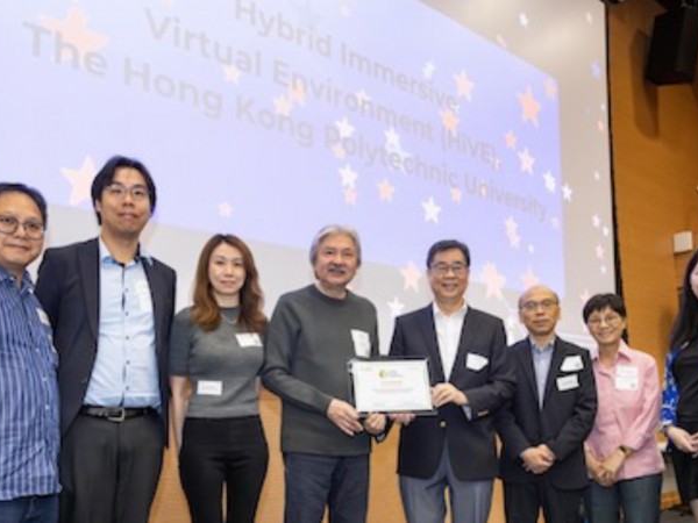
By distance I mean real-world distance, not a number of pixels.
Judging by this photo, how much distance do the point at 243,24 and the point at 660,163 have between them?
14.7 ft

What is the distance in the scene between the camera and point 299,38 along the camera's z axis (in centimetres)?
354

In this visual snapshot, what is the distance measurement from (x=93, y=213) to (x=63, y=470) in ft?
3.43

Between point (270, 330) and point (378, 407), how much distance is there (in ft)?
1.35

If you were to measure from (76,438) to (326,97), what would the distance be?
2072 mm

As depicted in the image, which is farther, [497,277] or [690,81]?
[690,81]

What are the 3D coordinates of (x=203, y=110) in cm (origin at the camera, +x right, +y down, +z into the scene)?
(-56, -58, 313)

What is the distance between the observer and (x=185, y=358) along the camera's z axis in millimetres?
2408

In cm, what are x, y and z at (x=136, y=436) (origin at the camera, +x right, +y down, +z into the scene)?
(-55, 45, 209)

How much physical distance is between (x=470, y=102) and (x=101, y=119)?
89.2 inches

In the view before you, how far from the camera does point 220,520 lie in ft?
7.79

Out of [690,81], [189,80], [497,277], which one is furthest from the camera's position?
[690,81]

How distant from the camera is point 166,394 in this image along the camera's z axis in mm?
2231

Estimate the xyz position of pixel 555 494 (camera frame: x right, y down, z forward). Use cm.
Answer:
(72, 82, 288)

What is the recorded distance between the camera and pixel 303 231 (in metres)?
3.43

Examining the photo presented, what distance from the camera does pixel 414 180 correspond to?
399 centimetres

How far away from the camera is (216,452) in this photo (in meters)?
2.35

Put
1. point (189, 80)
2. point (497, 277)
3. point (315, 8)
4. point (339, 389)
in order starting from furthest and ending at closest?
point (497, 277), point (315, 8), point (189, 80), point (339, 389)

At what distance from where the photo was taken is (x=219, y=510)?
2.36 metres

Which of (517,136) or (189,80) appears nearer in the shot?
(189,80)

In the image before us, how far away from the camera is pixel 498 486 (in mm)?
4647

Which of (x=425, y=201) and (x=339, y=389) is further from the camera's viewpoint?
(x=425, y=201)

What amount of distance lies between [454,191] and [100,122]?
1.98 metres
